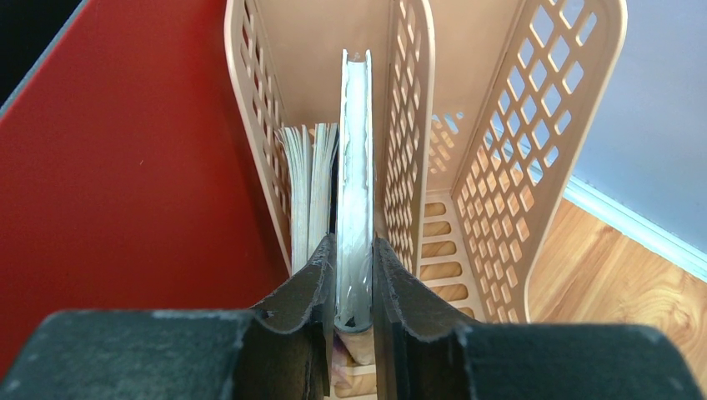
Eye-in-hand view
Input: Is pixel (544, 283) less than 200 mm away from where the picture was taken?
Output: no
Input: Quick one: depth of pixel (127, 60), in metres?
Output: about 0.098 m
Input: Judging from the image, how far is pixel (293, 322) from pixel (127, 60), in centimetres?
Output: about 8.6 cm
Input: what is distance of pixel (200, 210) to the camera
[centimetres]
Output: about 14.5 cm
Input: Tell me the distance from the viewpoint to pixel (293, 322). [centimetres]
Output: about 6.9 cm
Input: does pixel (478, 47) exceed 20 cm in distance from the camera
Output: yes
